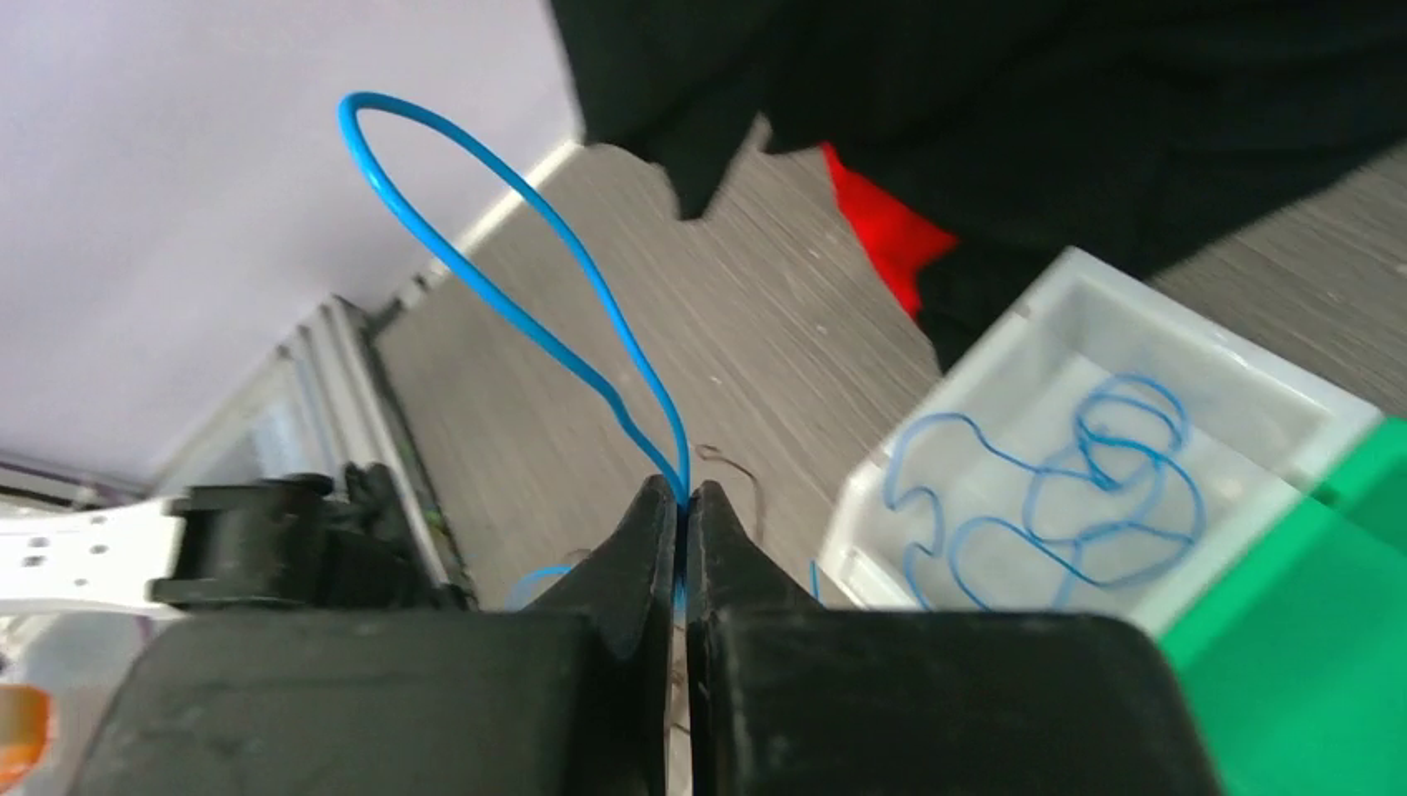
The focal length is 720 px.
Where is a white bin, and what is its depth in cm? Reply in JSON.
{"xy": [1092, 327], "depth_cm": 32.6}
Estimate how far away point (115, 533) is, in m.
0.384
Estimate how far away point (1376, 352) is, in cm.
30.8
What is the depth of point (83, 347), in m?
0.602
